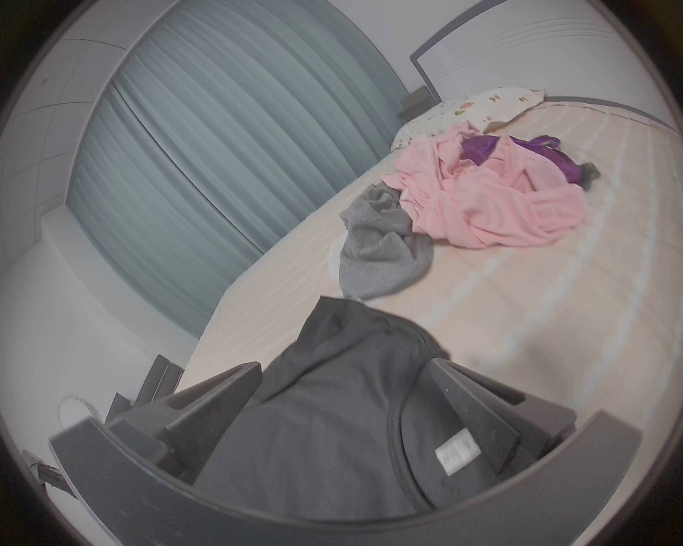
[request] Camera-wise, point column 391, row 395 or point column 342, row 405, which is closer?
[reply] Pretty sure it's point column 391, row 395.
[request] Camera-wise, point column 181, row 297 or point column 496, row 278, which is closer?
[reply] Pretty sure it's point column 496, row 278.
[request] Camera-wise, point column 403, row 336 or point column 471, row 336, which is closer?
[reply] Pretty sure it's point column 471, row 336.
[request] What's the depth to point column 418, row 359? Use centimetres.
[reply] 15.2 cm.
[request] Please compute the straight-line distance between point column 342, row 405 and point column 496, row 278. Use centimetres.
[reply] They're about 21.3 cm apart.
